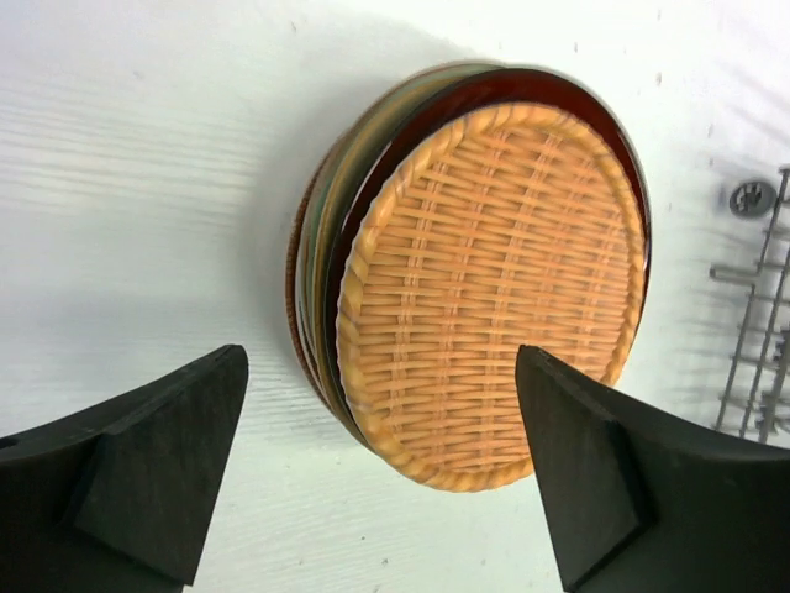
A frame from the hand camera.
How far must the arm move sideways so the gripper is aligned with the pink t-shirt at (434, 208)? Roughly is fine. I can't tell, because I don't see any pink t-shirt.
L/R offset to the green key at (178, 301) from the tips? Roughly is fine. I can't tell, because I don't see any green key.
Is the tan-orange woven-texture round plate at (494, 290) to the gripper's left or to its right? Right.
